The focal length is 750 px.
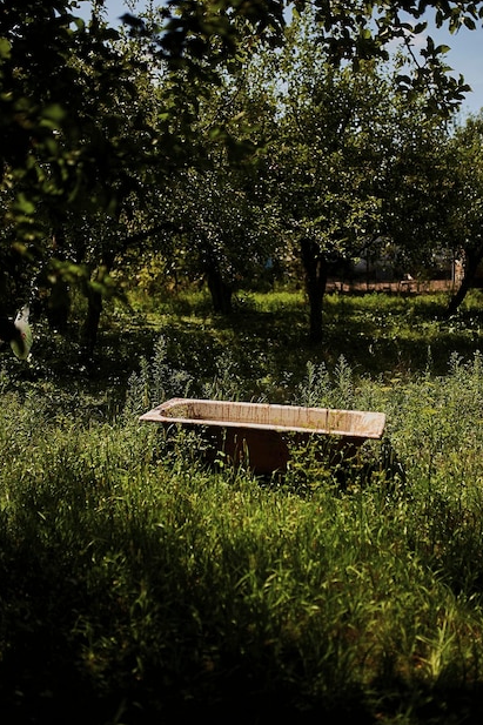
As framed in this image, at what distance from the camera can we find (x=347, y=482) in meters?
5.06

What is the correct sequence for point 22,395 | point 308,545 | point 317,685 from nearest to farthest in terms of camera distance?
point 317,685, point 308,545, point 22,395

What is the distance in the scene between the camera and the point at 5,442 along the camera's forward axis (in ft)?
17.9

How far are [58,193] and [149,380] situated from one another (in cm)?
779

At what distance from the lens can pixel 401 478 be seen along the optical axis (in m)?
5.22

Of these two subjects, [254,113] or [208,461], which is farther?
[254,113]

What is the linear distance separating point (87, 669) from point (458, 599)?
1.64 m

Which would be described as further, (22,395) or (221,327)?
(221,327)

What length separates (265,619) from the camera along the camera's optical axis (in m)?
2.96

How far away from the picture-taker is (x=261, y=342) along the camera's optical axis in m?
13.6

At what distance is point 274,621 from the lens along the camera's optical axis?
9.72 ft

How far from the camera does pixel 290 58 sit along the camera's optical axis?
12754 millimetres

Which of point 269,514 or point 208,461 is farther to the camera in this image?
point 208,461

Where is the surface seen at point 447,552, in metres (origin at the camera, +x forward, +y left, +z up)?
(3.70, -1.02, -0.94)

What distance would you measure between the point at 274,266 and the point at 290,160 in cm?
249

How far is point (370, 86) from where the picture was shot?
42.8 ft

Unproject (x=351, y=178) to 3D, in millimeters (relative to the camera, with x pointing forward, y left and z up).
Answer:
(12537, -1848, 3087)

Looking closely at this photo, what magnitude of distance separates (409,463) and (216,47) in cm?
316

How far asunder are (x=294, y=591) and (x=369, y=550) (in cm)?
61

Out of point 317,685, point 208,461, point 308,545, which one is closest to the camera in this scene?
point 317,685

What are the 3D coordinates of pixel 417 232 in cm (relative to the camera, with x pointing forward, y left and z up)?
(1397, -329, 243)

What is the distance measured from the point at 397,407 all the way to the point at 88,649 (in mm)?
4912

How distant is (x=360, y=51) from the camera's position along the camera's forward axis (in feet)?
15.1
